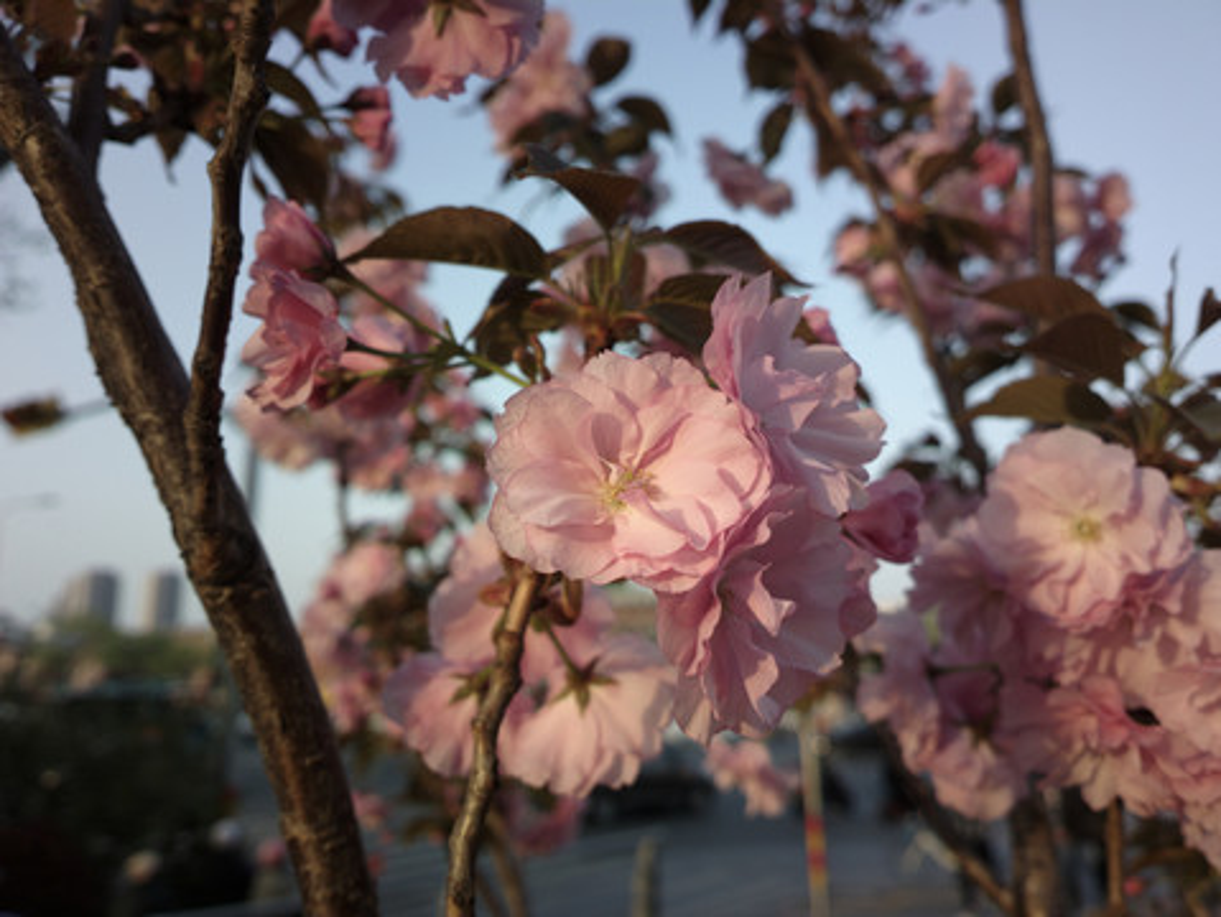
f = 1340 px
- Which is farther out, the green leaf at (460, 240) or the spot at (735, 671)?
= green leaf at (460, 240)
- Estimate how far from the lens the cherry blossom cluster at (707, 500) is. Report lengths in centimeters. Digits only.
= 21.9
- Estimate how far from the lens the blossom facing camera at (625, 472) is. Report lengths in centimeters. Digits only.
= 23.2
